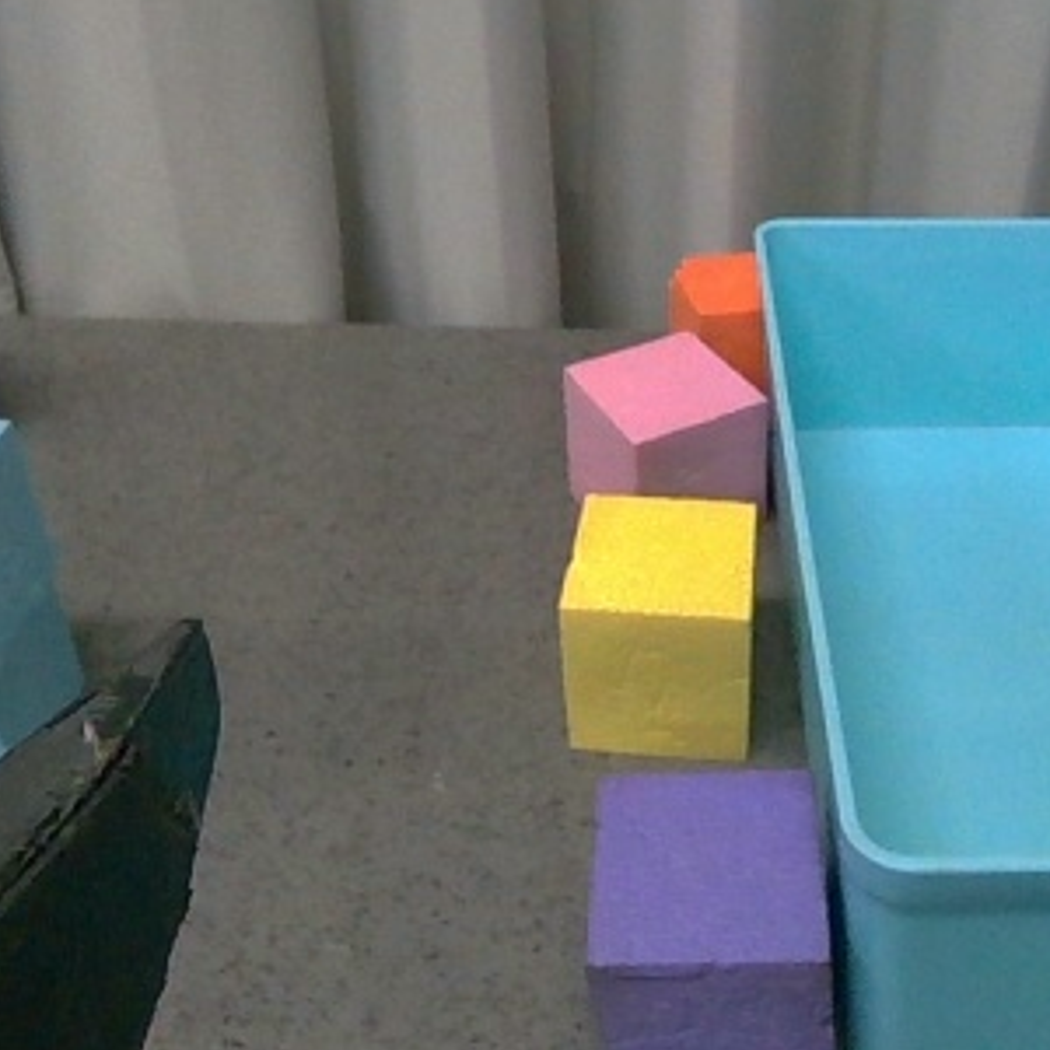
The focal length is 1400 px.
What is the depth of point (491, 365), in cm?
68.4
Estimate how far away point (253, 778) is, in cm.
45.4
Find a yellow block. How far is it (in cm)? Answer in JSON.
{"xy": [656, 607], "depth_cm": 42.9}
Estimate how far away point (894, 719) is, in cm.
47.3
